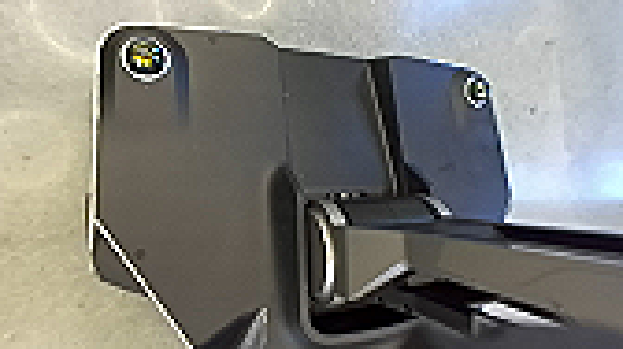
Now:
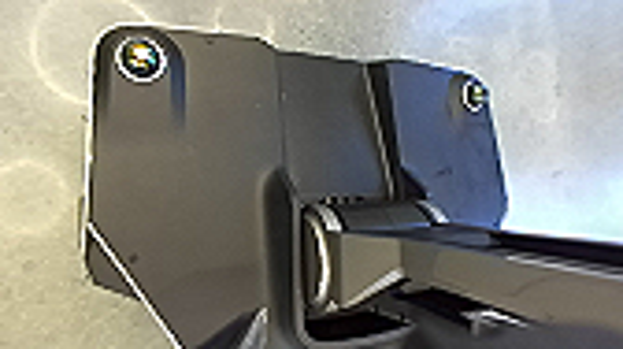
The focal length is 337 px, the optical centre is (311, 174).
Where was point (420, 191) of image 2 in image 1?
[424, 186]
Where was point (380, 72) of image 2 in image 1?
[383, 69]
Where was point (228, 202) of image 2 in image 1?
[233, 198]
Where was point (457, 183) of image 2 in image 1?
[461, 179]
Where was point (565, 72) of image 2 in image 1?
[568, 68]
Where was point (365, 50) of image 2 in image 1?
[366, 46]
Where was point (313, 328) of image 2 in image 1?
[318, 321]
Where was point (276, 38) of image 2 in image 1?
[278, 36]
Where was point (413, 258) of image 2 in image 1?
[418, 250]
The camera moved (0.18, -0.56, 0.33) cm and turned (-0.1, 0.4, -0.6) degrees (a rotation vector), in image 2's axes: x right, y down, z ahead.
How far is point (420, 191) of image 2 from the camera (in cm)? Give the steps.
In image 1: (424, 186)
Lens distortion: small
Corrected for the turn = (424, 186) rotated by (0.1, -0.4, 0.6) degrees = (421, 187)
Disparity in y = 187 - 191 = -4 px, too small to triangulate
Depth ≈ 53.1 cm
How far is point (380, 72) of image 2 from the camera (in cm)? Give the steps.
In image 1: (383, 69)
Lens distortion: small
Corrected for the turn = (383, 69) rotated by (0.1, -0.4, 0.6) degrees = (382, 69)
Disparity in y = 69 - 72 = -3 px, too small to triangulate
Depth ≈ 57.2 cm
